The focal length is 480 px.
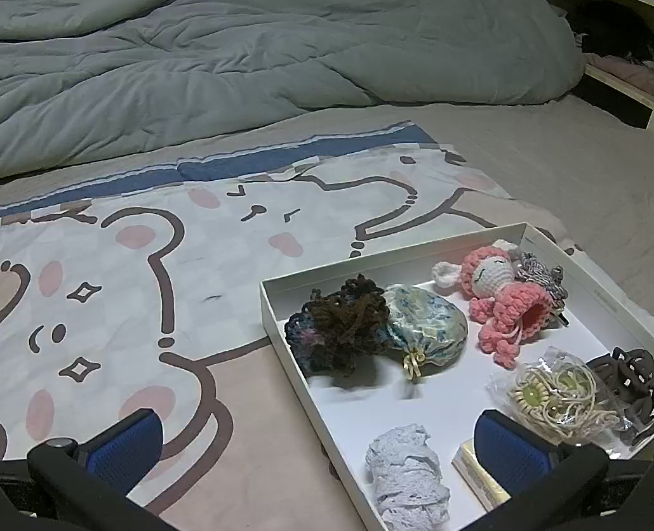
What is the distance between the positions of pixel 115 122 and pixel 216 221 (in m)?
0.305

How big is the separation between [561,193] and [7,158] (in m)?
0.880

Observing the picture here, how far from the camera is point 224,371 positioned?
376 millimetres

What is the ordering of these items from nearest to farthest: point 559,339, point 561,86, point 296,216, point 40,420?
point 40,420 → point 559,339 → point 296,216 → point 561,86

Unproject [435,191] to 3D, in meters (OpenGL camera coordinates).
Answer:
(0.145, 0.100, -0.618)

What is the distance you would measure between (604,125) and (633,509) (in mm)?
1172

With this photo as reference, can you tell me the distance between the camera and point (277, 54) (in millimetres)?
793

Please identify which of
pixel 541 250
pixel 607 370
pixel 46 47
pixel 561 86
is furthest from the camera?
pixel 561 86

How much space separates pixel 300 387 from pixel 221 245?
22.6 centimetres

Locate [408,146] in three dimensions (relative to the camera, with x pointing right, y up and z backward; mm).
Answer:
(122, 179, -691)

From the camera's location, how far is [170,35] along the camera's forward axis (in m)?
0.847

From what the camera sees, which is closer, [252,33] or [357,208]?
[357,208]

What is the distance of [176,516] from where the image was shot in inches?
10.65

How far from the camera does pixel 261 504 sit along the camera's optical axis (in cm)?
28.7

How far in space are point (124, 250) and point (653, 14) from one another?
140.3cm

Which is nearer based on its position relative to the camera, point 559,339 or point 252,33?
point 559,339

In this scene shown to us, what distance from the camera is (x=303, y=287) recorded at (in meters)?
0.416

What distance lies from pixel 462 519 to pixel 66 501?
28.4cm

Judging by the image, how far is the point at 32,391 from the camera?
333 mm

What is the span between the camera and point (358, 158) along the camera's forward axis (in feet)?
2.180

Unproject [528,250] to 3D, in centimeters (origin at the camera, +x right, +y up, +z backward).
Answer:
(23.1, 2.0, -51.0)

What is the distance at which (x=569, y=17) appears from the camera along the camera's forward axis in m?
1.222

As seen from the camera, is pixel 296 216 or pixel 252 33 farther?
pixel 252 33
